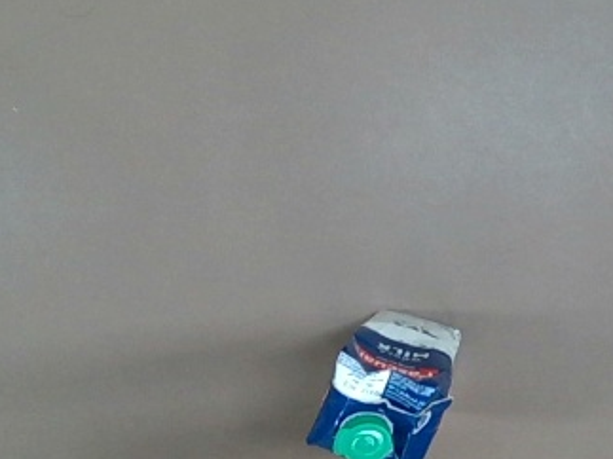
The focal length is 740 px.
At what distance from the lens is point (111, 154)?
0.651 meters

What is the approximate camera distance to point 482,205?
1.986ft

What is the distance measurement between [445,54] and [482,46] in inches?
1.24

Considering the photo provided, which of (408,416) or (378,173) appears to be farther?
(378,173)

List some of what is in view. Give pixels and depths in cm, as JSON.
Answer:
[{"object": "milk", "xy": [388, 393], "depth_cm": 42.2}]

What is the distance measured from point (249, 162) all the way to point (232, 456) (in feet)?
0.844

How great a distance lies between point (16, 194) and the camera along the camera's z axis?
0.665m

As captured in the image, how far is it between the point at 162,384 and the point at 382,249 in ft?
0.744

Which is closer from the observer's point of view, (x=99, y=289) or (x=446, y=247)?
(x=446, y=247)

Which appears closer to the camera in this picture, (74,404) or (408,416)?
(408,416)

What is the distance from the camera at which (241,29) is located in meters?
0.629

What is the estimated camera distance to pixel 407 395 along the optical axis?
1.383 ft

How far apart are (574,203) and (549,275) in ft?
0.208

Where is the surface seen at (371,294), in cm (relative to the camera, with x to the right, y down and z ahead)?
(5.5, 5.6, 62.3)

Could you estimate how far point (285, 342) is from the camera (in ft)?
2.084

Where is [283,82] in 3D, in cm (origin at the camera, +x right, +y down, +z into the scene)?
(-1.7, -12.0, 62.6)

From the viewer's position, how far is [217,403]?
0.647m

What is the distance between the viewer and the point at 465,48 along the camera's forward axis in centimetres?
60.3
